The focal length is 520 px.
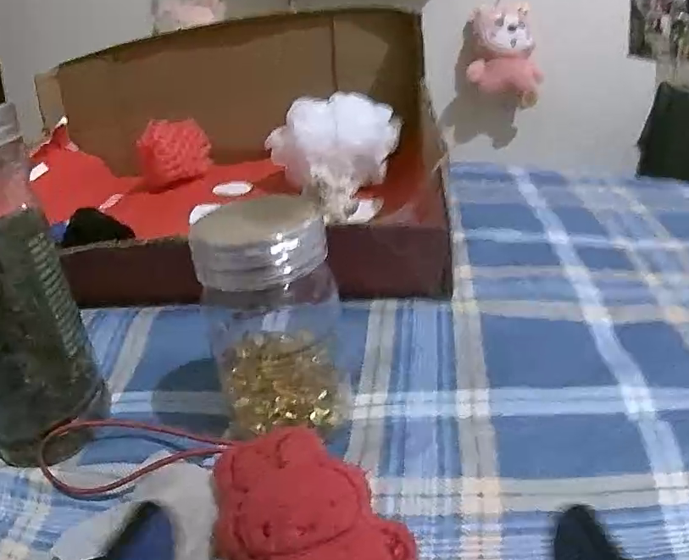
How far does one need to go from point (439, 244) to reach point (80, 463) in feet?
0.571

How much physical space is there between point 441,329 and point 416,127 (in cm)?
24.7

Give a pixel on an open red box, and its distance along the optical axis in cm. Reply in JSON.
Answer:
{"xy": [416, 249], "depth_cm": 23.3}

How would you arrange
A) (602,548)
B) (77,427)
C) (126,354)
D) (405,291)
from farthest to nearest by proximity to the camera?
(405,291) > (126,354) > (77,427) > (602,548)

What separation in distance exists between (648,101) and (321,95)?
110.1cm

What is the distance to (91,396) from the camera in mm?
181

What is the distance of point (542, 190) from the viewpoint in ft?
1.280

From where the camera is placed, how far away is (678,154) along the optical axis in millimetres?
1016

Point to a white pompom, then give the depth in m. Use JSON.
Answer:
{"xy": [338, 139], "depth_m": 0.364}

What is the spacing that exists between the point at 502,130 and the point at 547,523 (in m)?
1.258

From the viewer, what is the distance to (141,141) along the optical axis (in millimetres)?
414

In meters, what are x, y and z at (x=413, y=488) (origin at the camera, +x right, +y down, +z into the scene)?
(0.021, 0.063, 0.149)

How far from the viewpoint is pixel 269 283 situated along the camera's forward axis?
0.464 feet

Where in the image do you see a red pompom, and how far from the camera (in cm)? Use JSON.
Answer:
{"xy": [169, 152], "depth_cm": 41.0}

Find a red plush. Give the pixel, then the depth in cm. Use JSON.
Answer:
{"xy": [314, 555], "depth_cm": 10.4}

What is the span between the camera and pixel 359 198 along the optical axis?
14.87 inches

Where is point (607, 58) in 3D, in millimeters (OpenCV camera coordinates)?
(641, -582, 1115)

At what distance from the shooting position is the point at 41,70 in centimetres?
128.3

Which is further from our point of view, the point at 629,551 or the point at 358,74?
the point at 358,74

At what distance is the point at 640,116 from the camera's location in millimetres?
1166

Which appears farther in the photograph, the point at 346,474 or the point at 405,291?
the point at 405,291
